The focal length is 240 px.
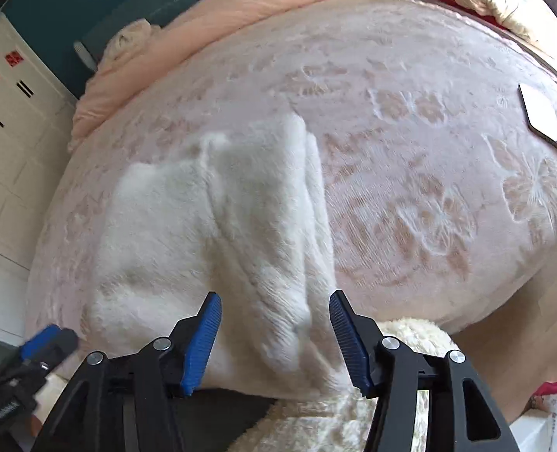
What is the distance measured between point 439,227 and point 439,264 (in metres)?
0.034

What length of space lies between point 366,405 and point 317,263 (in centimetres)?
9.9

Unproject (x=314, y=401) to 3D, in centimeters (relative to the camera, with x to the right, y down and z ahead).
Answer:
(2.6, 12.0, 13.2)

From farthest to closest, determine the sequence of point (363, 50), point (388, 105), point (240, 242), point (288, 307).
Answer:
point (363, 50), point (388, 105), point (240, 242), point (288, 307)

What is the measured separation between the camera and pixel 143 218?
206 millimetres

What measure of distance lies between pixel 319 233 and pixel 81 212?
23.17 inches

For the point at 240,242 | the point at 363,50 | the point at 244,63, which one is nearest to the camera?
the point at 240,242

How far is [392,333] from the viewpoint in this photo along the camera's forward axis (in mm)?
154

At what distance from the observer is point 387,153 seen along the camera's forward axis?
0.229 meters

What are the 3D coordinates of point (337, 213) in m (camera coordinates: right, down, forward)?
(0.054, -0.012, 0.215)

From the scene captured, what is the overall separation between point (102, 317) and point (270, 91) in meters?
0.404

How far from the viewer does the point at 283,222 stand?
0.153 m

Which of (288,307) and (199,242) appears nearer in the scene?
(288,307)

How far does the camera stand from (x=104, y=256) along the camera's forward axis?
0.637ft

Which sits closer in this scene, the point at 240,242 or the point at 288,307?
the point at 288,307

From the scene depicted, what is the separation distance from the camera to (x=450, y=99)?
241mm

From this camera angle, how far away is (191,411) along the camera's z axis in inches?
7.56

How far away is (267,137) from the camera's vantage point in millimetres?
199

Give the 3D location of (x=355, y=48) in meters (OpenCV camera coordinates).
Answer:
(0.163, -0.377, 0.384)

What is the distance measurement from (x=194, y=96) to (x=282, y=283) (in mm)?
523

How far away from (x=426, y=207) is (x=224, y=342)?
202 mm

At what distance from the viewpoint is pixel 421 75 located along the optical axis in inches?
11.13
